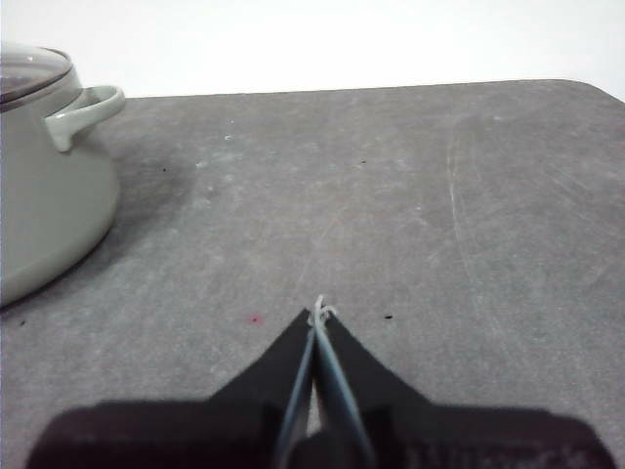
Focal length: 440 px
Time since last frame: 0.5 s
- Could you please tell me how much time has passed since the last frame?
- It has been 0.5 s since the last frame.
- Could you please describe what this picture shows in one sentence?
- A greyish-green pot with a side handle and a clear lid sits at the left of a scuffed dark grey surface, with gripper fingers in the foreground and a white background behind.
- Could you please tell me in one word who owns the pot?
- Unknown
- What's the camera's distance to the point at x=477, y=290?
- 30.9 cm.
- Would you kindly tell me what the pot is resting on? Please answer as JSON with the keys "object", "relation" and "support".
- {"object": "pot", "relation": "on", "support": "grey surface"}
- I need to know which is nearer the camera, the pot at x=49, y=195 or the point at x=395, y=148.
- The pot at x=49, y=195.
